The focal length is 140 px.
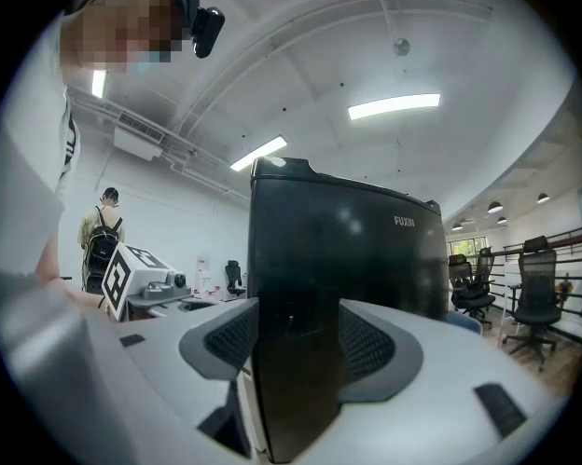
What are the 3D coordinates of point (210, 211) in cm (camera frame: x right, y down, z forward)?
(-204.1, -53.8, 329.7)

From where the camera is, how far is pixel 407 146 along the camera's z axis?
8.787 feet

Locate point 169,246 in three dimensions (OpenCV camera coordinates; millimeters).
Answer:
(-2481, 289, 2383)

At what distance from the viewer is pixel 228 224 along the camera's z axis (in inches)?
146.19

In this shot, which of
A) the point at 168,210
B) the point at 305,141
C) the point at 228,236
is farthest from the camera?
the point at 228,236

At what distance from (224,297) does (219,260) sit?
0.955m

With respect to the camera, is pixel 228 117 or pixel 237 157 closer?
pixel 228 117

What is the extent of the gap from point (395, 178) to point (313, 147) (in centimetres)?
321.4

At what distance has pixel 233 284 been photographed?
3.389 m

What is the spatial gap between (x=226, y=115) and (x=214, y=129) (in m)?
0.474

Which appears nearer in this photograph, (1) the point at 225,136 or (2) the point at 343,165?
(1) the point at 225,136

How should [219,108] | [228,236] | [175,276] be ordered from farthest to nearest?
[228,236] → [219,108] → [175,276]

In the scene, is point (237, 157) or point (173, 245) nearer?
point (173, 245)

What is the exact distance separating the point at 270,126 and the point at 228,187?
167.3 centimetres

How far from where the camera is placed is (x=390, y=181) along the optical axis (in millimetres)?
4132

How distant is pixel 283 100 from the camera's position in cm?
194.4

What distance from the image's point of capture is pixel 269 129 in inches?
103.39

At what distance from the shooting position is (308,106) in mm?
2066

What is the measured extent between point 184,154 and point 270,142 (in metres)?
1.879

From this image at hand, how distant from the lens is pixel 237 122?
2.337 m

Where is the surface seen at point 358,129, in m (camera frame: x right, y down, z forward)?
(1.472, -2.265, 2.510)

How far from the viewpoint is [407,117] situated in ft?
6.233

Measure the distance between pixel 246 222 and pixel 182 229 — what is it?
1925mm
